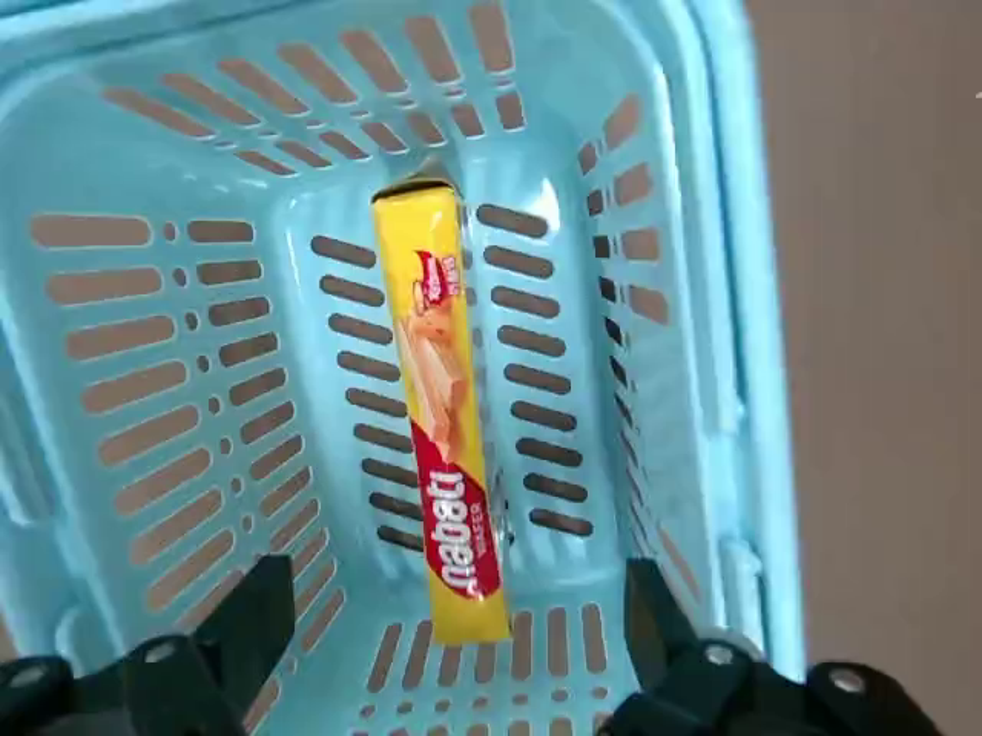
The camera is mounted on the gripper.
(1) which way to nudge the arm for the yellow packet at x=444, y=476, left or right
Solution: left
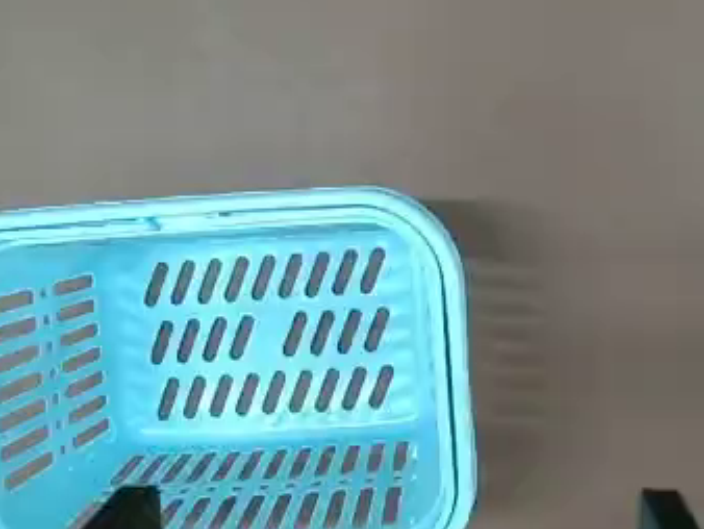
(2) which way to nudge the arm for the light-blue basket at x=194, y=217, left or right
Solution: left
